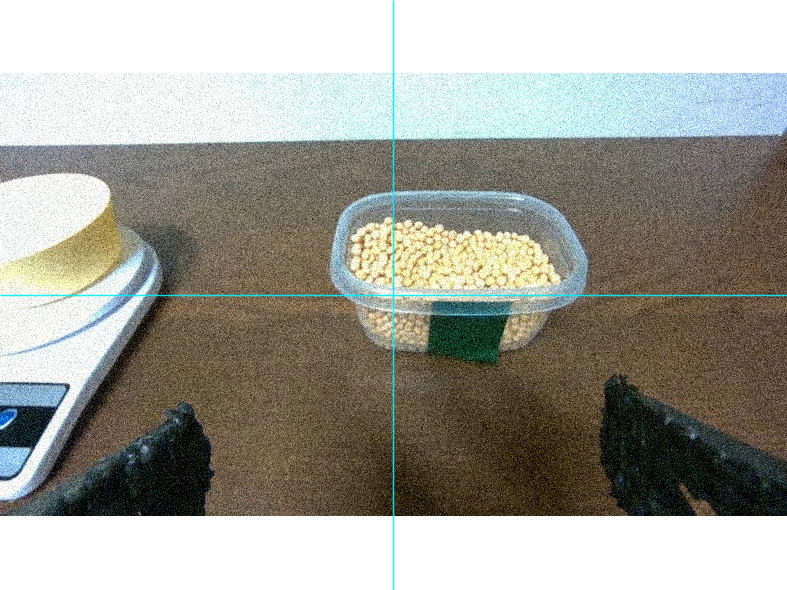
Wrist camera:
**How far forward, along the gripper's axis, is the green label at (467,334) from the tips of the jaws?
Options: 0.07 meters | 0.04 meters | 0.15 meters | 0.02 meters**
0.15 meters

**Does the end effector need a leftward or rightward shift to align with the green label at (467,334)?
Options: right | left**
right

